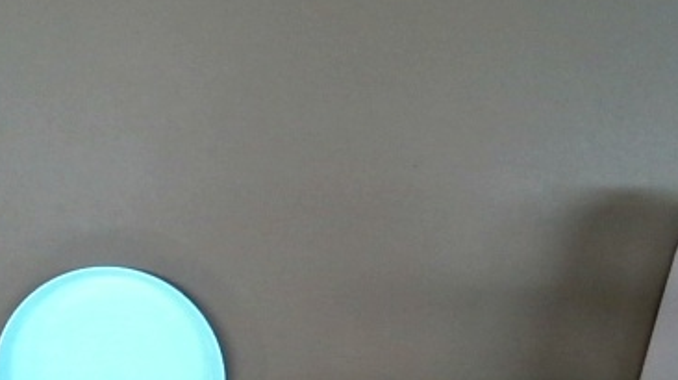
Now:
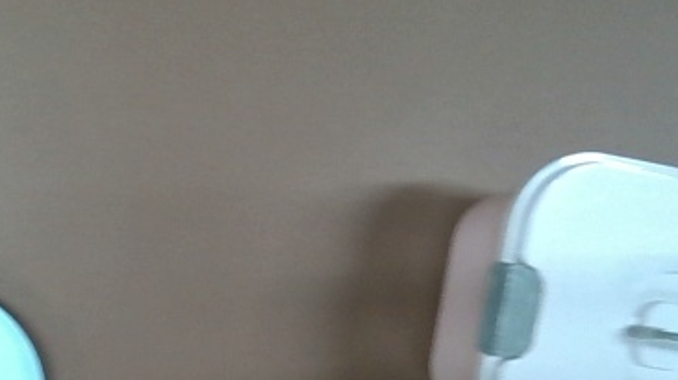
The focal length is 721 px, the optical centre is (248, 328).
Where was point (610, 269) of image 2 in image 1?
out of view
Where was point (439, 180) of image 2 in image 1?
[665, 185]
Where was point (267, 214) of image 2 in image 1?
[468, 215]
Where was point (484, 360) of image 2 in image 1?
out of view
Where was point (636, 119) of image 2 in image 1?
out of view
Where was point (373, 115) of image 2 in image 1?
[594, 111]
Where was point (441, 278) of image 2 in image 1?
[658, 294]
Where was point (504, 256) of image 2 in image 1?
out of view
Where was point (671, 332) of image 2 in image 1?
out of view
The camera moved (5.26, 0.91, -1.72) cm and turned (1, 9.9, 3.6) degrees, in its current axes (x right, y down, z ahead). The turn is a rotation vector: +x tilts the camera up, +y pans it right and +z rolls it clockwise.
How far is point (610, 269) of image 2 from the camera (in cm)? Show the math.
Same point in image 1: out of view, so can't triangulate
Depth by eye ≈ 50.7 cm
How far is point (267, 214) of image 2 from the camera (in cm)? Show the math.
Same point in image 1: (468, 215)
Lens distortion: small
Without the rotation = (468, 215) rotated by (-1, -9.9, -3.6) degrees = (330, 222)
Parallax in x = 330 - 267 = 63 px
Pixels from centre = 330 - 248 = 82 px
Depth = (focal length * move right - pixels from centre * move ahead) / parallax = (721 * 5.26 - 82 * (-1.72)) / 63 = (3792.46 - (-141.04)) / 63 = 3933.5 / 63 = 62.4 cm
